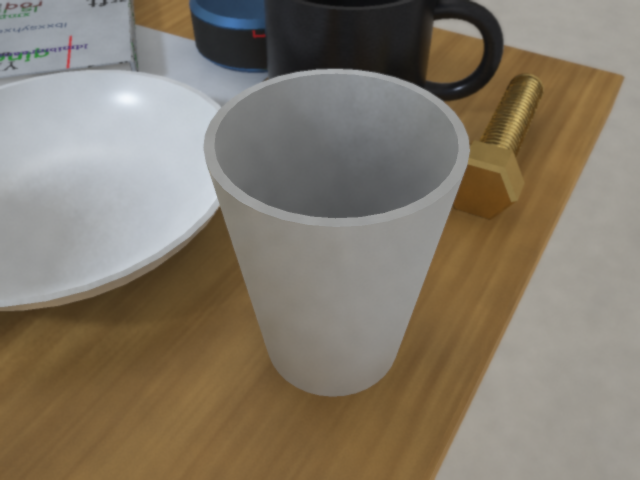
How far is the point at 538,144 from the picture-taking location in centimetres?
32.4

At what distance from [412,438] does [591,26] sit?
2573mm

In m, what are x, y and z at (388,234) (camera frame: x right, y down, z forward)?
(0.017, -0.001, 0.146)

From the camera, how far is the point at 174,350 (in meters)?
0.231

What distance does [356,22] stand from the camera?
26.6 centimetres

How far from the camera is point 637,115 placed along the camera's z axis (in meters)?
1.926

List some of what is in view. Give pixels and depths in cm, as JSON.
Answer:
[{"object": "bowl", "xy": [97, 181], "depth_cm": 29.5}]

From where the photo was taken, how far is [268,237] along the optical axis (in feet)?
0.496

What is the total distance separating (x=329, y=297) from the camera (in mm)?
165

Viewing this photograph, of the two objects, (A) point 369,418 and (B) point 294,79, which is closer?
(B) point 294,79

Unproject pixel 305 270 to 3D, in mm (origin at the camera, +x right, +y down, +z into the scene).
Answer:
(-4, 8, 156)

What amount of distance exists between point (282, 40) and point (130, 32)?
14.1 cm

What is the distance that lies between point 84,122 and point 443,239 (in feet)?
0.641

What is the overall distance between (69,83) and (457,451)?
1028 millimetres

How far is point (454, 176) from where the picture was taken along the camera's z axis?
15.4 cm

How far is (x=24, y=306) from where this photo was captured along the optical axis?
0.678ft

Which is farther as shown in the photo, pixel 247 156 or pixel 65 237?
pixel 65 237

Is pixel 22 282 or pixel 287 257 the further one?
pixel 22 282
